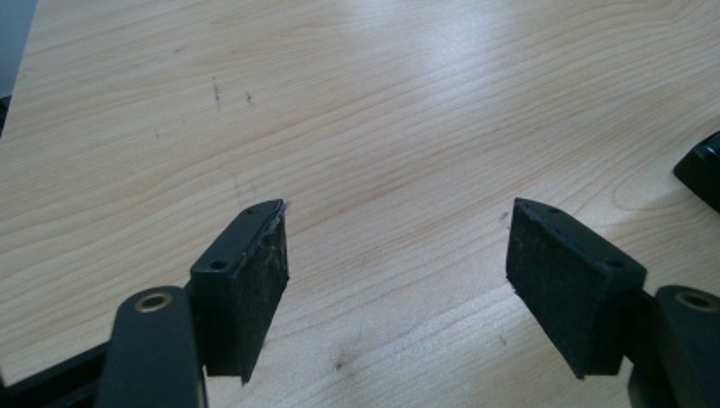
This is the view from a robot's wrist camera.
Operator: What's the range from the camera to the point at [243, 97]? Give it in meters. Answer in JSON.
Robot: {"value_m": 0.251}
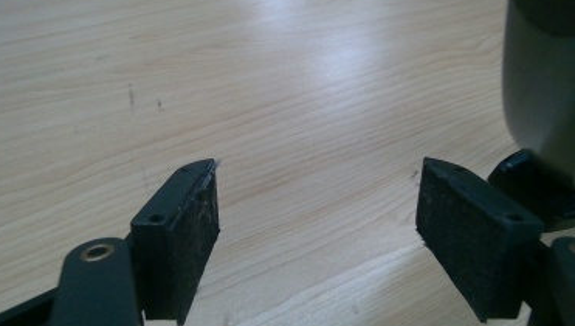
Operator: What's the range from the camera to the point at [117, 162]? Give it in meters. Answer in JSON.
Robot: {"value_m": 0.231}
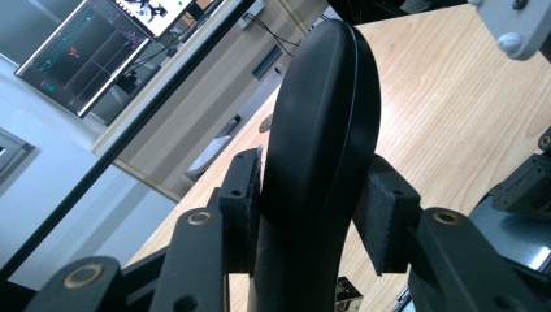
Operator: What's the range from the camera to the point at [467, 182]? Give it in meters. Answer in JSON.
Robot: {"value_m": 0.222}
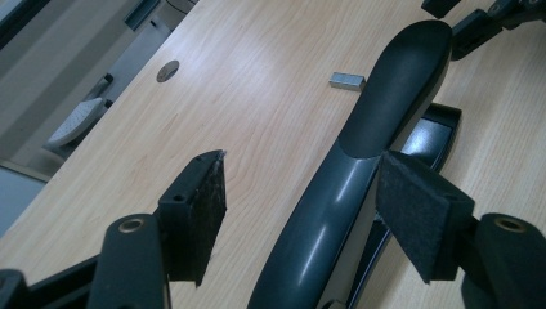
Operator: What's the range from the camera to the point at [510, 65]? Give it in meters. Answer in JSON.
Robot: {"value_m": 0.229}
